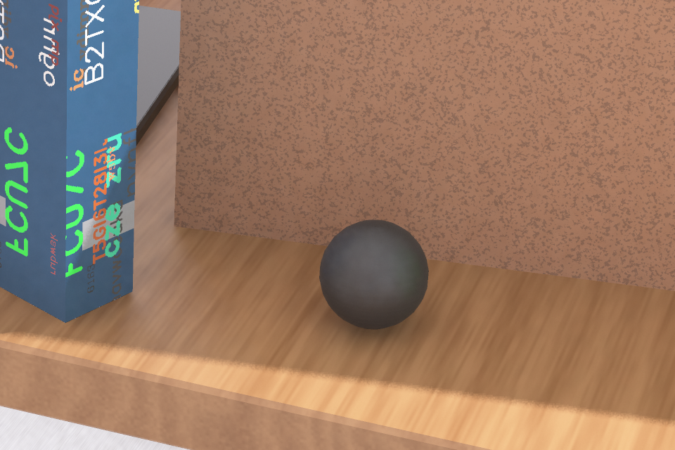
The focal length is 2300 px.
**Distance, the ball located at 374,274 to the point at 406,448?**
73 mm

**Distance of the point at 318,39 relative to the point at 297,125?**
40 mm

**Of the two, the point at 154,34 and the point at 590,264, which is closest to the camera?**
the point at 590,264

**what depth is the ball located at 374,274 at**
878 mm

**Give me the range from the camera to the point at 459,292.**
935 mm

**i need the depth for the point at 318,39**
919 mm

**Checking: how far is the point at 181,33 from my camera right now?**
928 mm

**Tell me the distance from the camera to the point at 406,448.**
842 mm

